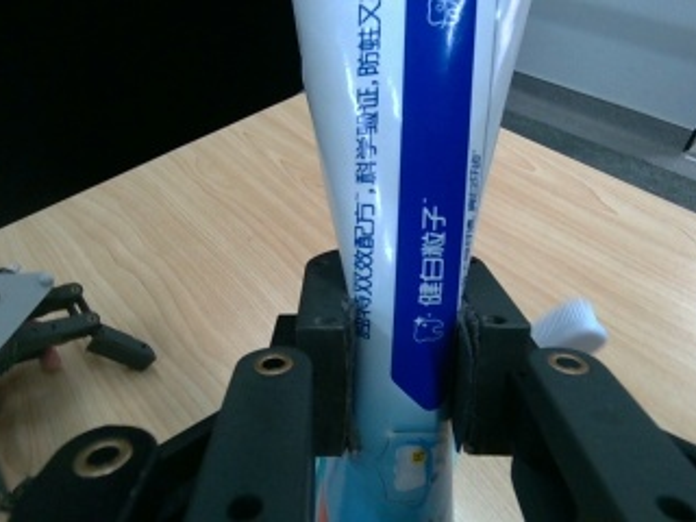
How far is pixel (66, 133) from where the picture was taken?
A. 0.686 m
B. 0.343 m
A.

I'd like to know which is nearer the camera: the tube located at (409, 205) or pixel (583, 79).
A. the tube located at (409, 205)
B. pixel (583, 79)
A.

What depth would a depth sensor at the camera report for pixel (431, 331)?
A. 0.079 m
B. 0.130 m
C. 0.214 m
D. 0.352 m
A.

